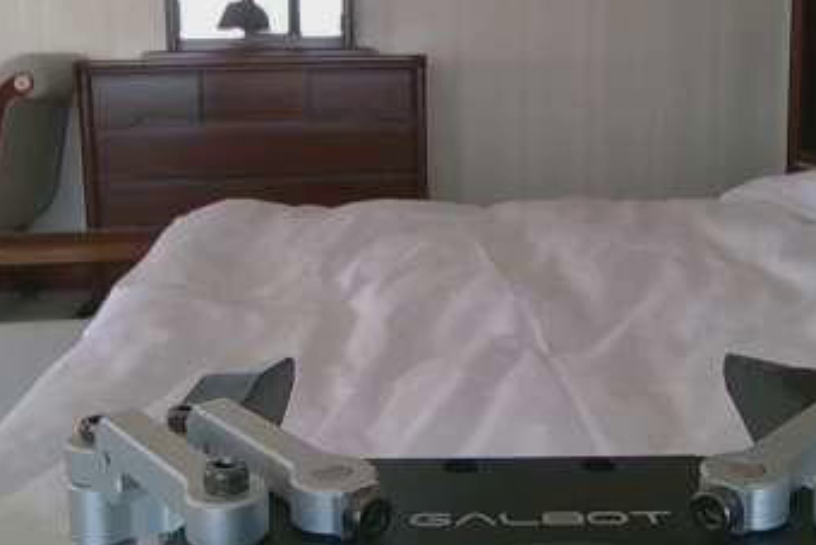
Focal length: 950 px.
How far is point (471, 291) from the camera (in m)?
1.115
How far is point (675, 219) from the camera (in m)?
1.641
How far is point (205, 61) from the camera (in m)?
3.166
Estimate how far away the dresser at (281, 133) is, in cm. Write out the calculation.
Real span ≈ 114.6 cm
Endpoints: (81, 145), (424, 125)
Apparent span = √((424 − 81)² + (145 − 125)²) = 344 px
Distance = focal length × real span ÷ apparent span = 950 × 114.6 ÷ 344 = 316.5 cm
